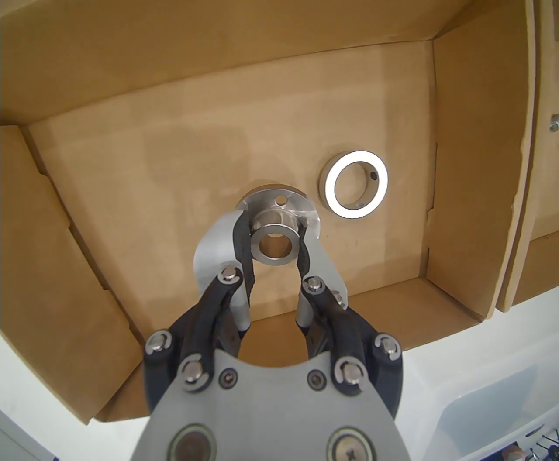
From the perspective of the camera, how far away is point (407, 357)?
25.6cm

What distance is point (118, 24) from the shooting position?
85mm

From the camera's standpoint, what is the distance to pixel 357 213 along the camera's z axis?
0.161 meters

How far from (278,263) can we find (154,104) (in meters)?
0.134

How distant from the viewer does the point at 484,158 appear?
127mm

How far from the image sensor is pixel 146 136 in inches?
5.43

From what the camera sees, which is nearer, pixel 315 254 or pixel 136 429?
pixel 315 254

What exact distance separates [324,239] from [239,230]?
9.2 centimetres

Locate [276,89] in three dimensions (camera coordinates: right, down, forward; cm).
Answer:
(0.3, -9.8, 13.8)

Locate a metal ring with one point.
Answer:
[335,192]

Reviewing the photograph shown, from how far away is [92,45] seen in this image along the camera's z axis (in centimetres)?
9.0

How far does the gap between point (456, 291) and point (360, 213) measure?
11.2cm

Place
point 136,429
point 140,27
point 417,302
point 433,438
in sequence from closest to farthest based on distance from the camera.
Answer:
point 140,27
point 417,302
point 136,429
point 433,438

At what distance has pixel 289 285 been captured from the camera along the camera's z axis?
7.59 inches

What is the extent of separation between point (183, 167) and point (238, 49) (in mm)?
81

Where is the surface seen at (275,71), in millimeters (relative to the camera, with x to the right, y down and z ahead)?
(2, -107, 134)

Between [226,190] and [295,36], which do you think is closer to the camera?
[295,36]

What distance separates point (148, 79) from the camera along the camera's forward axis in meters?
0.122

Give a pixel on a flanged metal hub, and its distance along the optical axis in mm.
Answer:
(279, 203), 131 mm
